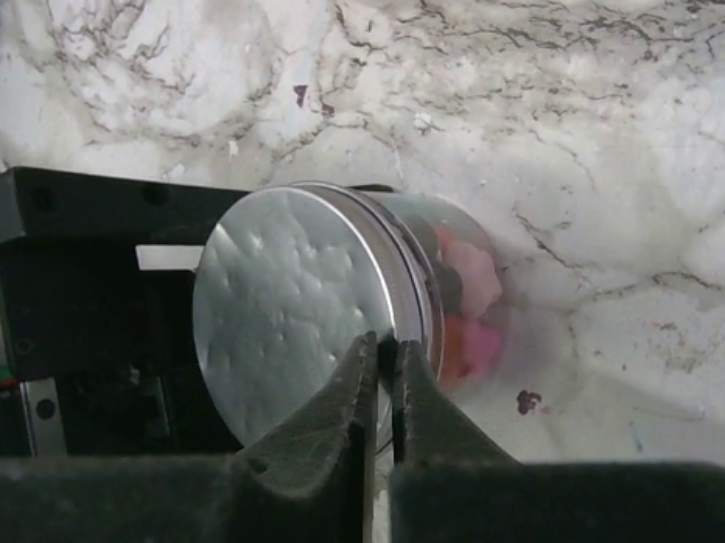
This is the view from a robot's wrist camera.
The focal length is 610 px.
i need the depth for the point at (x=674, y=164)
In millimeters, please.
It's roughly 170 millimeters from the lens.
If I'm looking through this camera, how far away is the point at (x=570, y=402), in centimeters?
Approximately 19.3 centimeters.
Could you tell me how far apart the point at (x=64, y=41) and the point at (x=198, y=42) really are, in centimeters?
Best guess: 12.1 centimeters.
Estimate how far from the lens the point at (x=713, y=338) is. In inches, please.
Approximately 6.5 inches.
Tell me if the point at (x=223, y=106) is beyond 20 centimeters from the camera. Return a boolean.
True
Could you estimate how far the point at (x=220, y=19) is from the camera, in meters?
0.284 meters, roughly.
